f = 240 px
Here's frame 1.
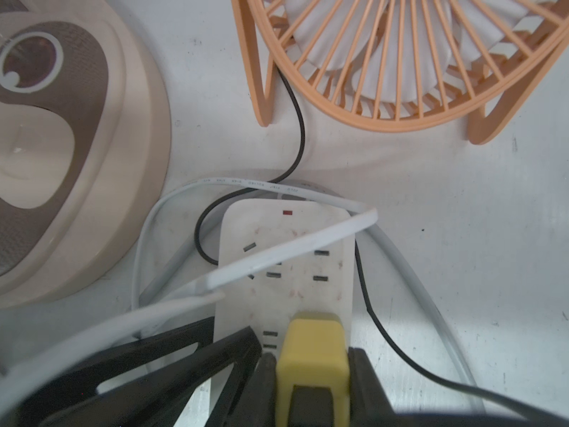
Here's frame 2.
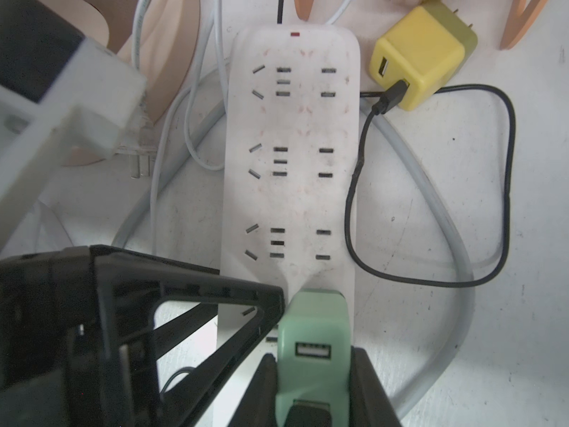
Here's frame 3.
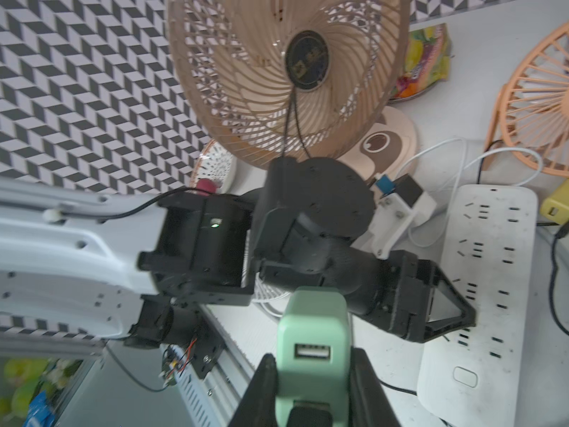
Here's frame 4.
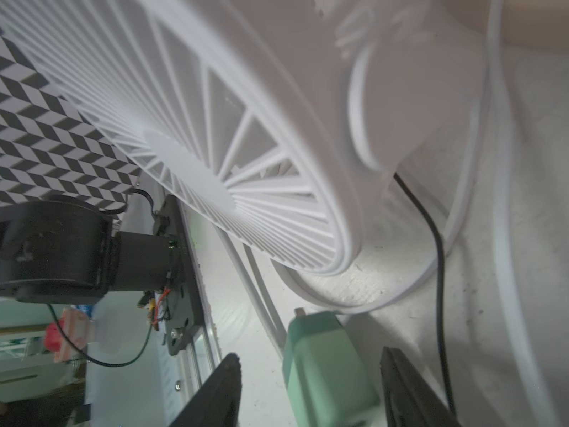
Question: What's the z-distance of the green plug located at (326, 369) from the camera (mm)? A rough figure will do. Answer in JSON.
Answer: {"estimate_mm": 97}

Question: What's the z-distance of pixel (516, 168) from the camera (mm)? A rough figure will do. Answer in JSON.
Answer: {"estimate_mm": 91}

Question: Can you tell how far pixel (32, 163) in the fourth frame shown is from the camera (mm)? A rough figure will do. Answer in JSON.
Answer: {"estimate_mm": 373}

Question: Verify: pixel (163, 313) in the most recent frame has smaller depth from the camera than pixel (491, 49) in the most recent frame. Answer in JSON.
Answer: {"estimate": false}

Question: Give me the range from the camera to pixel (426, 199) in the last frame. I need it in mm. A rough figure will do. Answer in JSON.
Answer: {"estimate_mm": 110}

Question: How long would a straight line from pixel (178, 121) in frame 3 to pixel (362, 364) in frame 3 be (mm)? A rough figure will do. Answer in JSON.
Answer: {"estimate_mm": 641}

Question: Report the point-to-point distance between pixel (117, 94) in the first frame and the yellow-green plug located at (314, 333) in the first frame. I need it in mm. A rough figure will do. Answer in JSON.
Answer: {"estimate_mm": 183}

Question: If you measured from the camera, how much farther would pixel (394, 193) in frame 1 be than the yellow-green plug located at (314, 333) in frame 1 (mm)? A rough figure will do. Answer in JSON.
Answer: {"estimate_mm": 67}

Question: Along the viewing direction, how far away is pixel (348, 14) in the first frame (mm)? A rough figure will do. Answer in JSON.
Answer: {"estimate_mm": 100}

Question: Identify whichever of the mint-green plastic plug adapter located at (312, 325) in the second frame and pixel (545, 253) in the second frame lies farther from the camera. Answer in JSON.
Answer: {"estimate": "pixel (545, 253) in the second frame"}

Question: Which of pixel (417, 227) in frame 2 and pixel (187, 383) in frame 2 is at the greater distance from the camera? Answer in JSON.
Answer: {"estimate": "pixel (417, 227) in frame 2"}

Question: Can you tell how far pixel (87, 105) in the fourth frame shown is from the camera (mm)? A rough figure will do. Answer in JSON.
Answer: {"estimate_mm": 105}

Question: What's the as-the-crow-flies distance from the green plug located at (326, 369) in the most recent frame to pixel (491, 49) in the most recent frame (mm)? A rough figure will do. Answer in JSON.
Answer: {"estimate_mm": 138}

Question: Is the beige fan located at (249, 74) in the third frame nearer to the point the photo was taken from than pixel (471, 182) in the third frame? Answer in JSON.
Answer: {"estimate": true}

